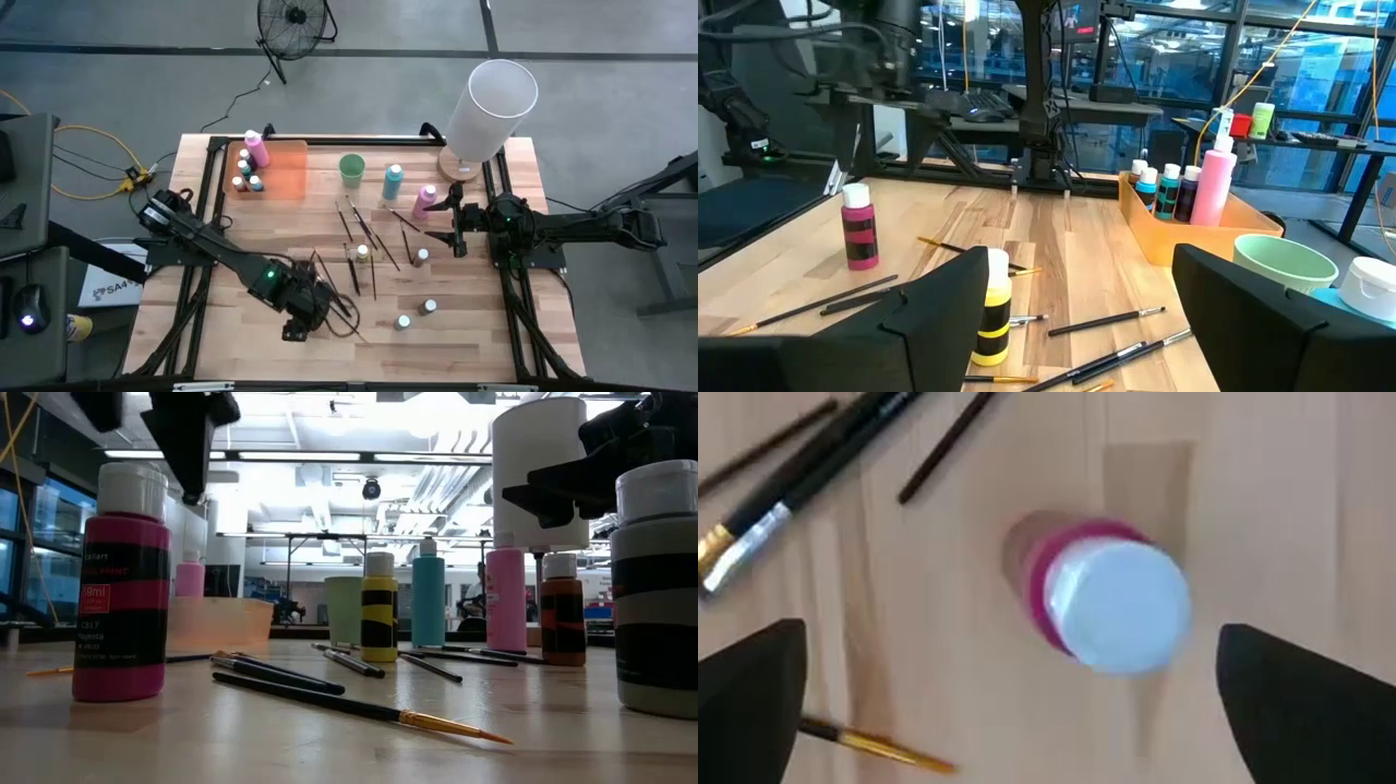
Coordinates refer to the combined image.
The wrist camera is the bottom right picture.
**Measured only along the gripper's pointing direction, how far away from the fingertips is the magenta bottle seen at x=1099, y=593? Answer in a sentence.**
Along the gripper's pointing direction, the magenta bottle seen at x=1099, y=593 lies ahead of the fingertips by 1.7cm.

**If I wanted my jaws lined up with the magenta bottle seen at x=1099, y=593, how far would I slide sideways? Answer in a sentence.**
To line the gripper up with the magenta bottle seen at x=1099, y=593, it needs to move 1.8cm right.

